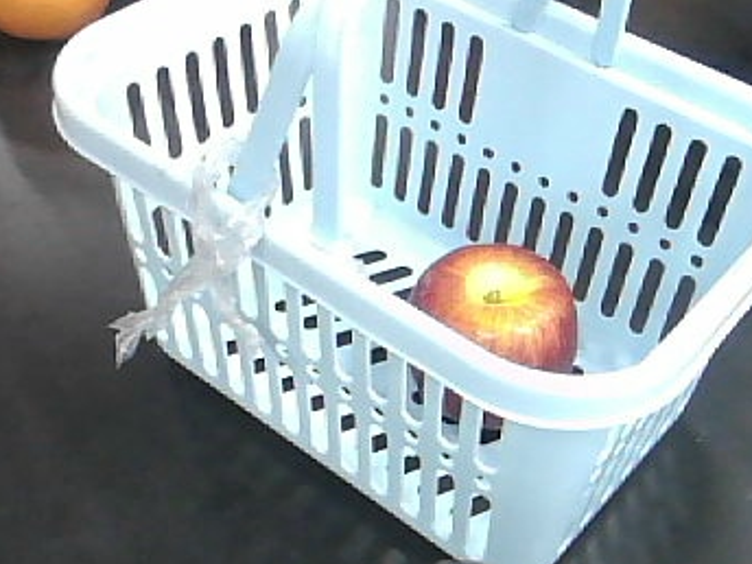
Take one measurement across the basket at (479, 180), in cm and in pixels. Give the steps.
Actual size: about 23.9 cm
Opposite edges: (203, 379), (663, 48)
Apparent size = sqrt((663 - 203)^2 + (379 - 48)^2) = 567 px
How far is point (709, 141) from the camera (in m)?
0.429
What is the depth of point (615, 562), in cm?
45.0
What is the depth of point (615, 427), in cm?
36.4
